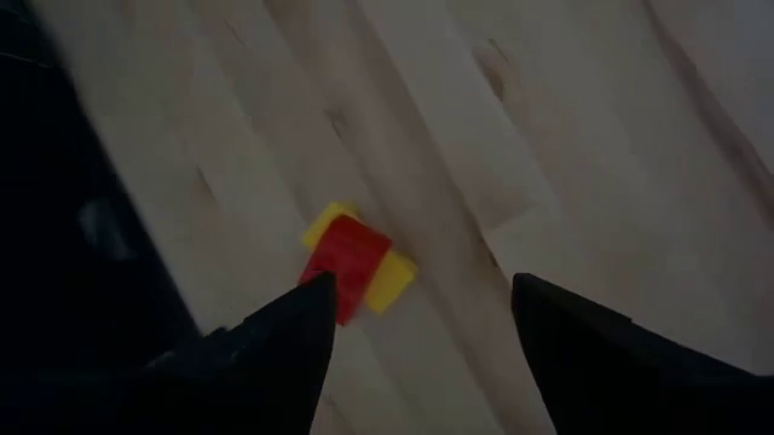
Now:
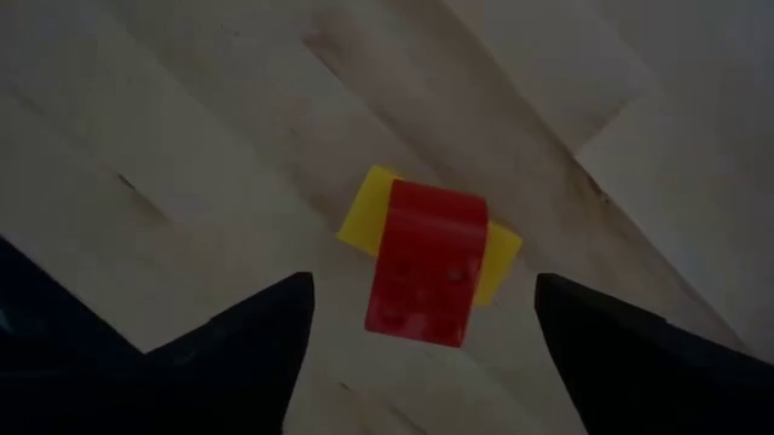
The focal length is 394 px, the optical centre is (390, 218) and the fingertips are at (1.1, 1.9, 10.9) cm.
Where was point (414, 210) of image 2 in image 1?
[344, 234]
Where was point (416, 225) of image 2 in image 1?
[343, 243]
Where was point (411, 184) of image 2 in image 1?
[348, 218]
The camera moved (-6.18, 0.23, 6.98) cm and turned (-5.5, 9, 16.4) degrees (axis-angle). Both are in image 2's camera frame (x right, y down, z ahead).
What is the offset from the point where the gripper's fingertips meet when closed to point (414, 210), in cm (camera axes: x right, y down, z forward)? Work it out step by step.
In image 1: (344, 234)
Lens distortion: small
Without the rotation = (344, 234) rotated by (5.5, -9, -16.4) degrees = (282, 218)
Parallax in x = 282 - 414 = -132 px
Pixels from centre = 282 - 390 = -108 px
Depth = (focal length · move right - pixels from centre · move ahead) / parallax = (394 · (-6.18) - (-108) · 6.98) / (-132) = (-2434.92 - (-753.84)) / (-132) = -1681.08 / (-132) = 12.7 cm
Right of the camera = (x - centre x) · depth / focal length = (414 - 390) · 12.7 / 394 = 0.8 cm
Down from the camera = (y - centre y) · depth / focal length = (210 - 218) · 12.7 / 394 = -0.3 cm
Offset = (right, down, depth) - fingertips = (0.8, -0.3, 12.7) - (1.1, 1.9, 10.9) = (-0.3, -2.2, 1.8) cm
Between the fingers? no
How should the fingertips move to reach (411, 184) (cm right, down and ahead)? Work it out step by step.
In image 1: (348, 218)
Lens distortion: small
Without the rotation = (348, 218) rotated by (5.5, -9, -16.4) degrees = (281, 201)
Parallax in x = 281 - 411 = -130 px
Pixels from centre = 281 - 390 = -109 px
Depth = (focal length · move right - pixels from centre · move ahead) / parallax = (394 · (-6.18) - (-109) · 6.98) / (-130) = (-2434.92 - (-760.82)) / (-130) = -1674.1 / (-130) = 12.9 cm
Right of the camera = (x - centre x) · depth / focal length = (411 - 390) · 12.9 / 394 = 0.7 cm
Down from the camera = (y - centre y) · depth / focal length = (184 - 218) · 12.9 / 394 = -1.1 cm
Offset = (right, down, depth) - fingertips = (0.7, -1.1, 12.9) - (1.1, 1.9, 10.9) = (-0.4, -3.0, 2.0) cm
Between the fingers? no
